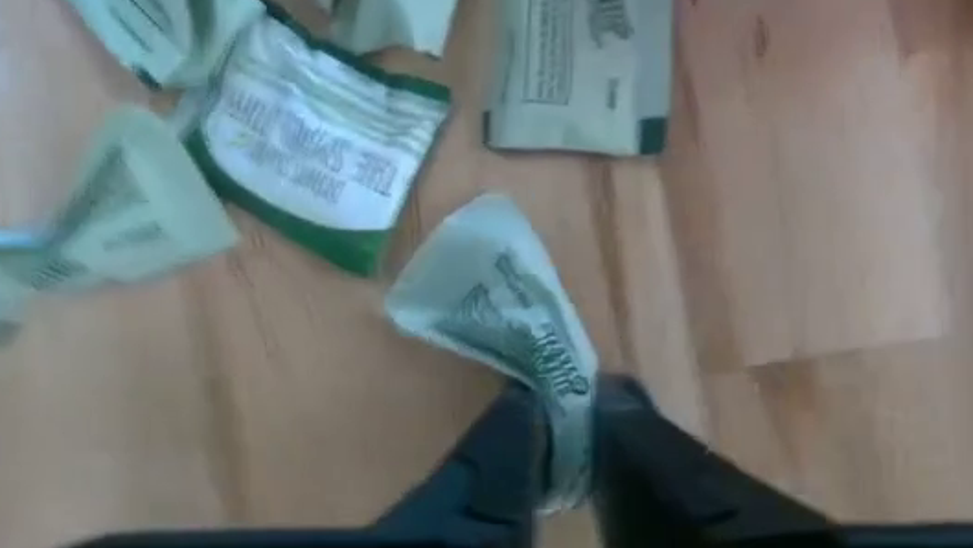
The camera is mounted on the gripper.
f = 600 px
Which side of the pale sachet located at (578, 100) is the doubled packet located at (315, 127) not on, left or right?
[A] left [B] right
B
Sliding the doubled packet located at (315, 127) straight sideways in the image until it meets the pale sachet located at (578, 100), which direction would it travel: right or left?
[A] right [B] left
A
